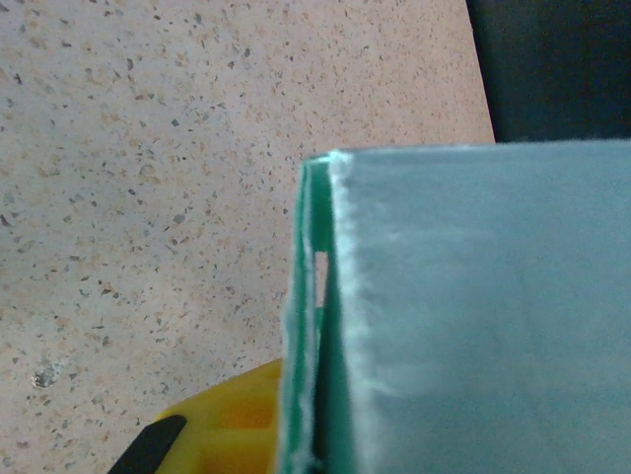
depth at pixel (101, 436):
5.7 inches
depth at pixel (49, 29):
4.7 inches
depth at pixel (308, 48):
8.2 inches
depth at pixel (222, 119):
6.8 inches
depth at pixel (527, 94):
17.2 inches
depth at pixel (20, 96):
4.6 inches
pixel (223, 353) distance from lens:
7.3 inches
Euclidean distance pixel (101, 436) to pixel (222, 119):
5.4 inches
